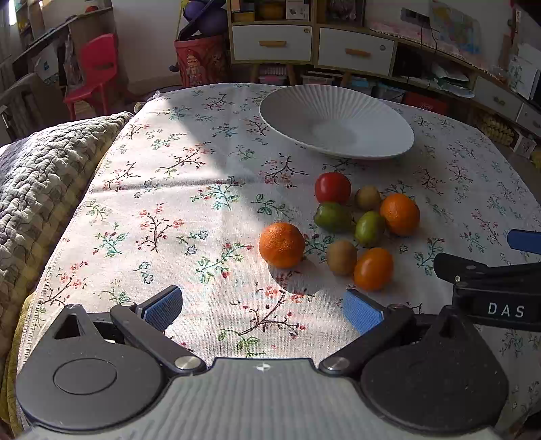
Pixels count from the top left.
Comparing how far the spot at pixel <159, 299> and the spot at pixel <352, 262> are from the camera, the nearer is the spot at pixel <159, 299>.
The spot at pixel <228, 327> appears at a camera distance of 0.174 m.
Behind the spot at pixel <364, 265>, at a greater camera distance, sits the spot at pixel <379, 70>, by 0.762 m.
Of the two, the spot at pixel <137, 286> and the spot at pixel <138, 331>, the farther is the spot at pixel <137, 286>.
